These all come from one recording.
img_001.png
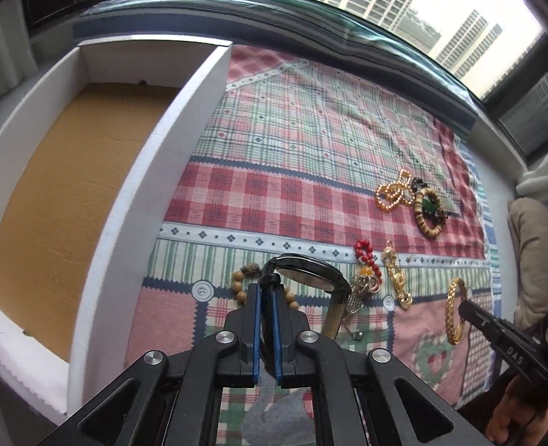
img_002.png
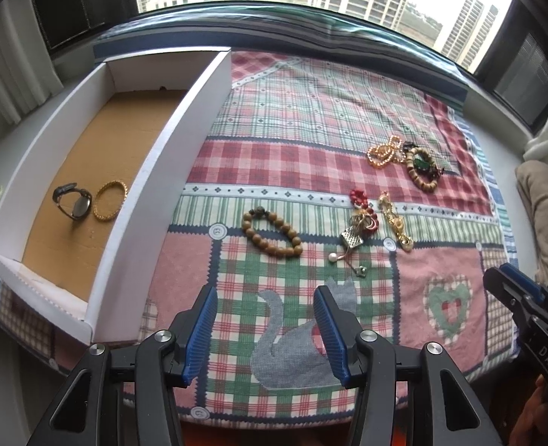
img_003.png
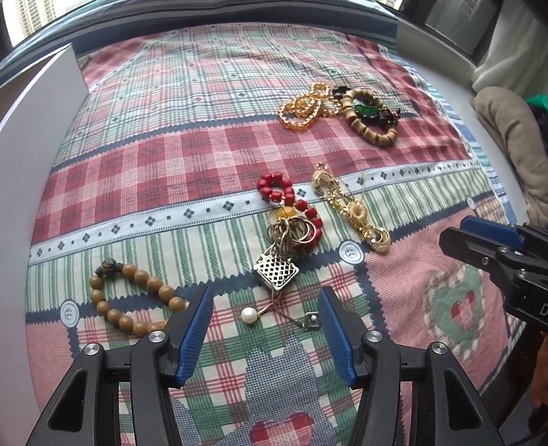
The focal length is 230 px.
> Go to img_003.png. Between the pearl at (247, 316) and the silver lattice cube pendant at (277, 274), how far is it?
Between the silver lattice cube pendant at (277, 274) and the pearl at (247, 316), the distance is 3.5 cm.
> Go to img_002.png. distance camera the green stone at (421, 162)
The image puts the green stone at (421, 162) at a depth of 38.5 cm.
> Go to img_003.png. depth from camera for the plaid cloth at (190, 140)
The plaid cloth at (190, 140) sits 21.0 cm from the camera.
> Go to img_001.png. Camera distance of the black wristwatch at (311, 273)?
By my estimate, the black wristwatch at (311, 273) is 13.2 cm from the camera.
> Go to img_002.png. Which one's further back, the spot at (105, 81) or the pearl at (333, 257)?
Of the spot at (105, 81) and the pearl at (333, 257), the more distant from the viewpoint is the spot at (105, 81).
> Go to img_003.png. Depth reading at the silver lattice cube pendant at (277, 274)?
Looking through the camera, the silver lattice cube pendant at (277, 274) is about 16.0 cm away.
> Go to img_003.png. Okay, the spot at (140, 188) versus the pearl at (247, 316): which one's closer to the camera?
In the depth comparison of the spot at (140, 188) and the pearl at (247, 316), the closer one is the pearl at (247, 316).
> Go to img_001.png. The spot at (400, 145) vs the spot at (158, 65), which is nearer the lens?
Comparing how far the spot at (400, 145) and the spot at (158, 65) are from the camera, the nearer is the spot at (158, 65).
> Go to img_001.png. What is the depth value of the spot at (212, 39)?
By my estimate, the spot at (212, 39) is 25.2 cm from the camera.
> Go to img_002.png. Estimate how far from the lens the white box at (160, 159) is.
Looking through the camera, the white box at (160, 159) is about 22.3 cm away.
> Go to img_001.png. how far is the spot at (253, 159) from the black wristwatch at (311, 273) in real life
The black wristwatch at (311, 273) and the spot at (253, 159) are 21.6 cm apart.
